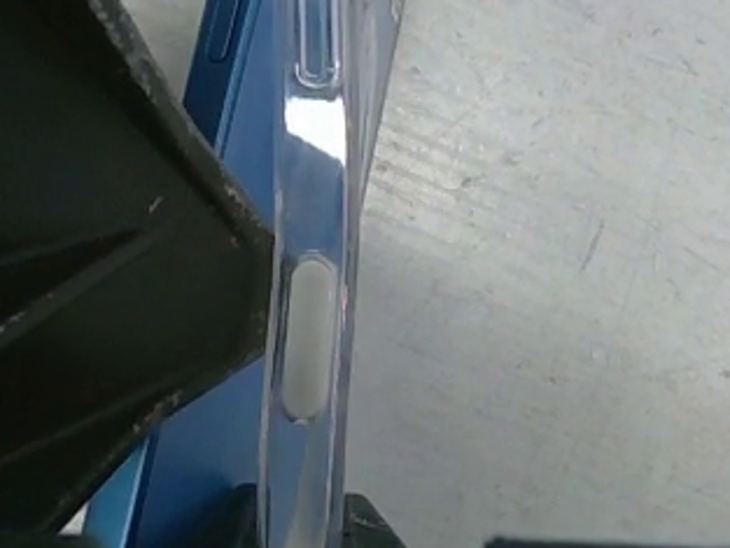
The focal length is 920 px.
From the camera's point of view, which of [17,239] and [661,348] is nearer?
[17,239]

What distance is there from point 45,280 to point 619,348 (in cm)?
12.9

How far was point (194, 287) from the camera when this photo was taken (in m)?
0.101

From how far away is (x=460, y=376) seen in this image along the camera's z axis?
182 millimetres

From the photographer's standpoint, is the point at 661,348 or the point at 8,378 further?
the point at 661,348

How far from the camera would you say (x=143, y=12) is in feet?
0.562

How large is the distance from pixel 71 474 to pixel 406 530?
110 millimetres

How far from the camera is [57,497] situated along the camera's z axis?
0.086 metres

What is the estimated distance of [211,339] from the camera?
0.106 meters

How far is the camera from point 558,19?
173mm

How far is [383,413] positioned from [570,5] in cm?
8.6

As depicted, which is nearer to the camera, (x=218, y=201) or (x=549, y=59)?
(x=218, y=201)

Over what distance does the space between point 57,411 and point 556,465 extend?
123 mm

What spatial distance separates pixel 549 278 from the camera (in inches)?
7.08

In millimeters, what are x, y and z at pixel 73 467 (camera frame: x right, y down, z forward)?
(-28, 18, 87)

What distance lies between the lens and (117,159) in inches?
3.30

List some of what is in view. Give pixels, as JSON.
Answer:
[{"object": "clear case", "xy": [320, 87]}]

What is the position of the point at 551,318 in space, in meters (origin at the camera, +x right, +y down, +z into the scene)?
(0.035, 0.008, 0.181)
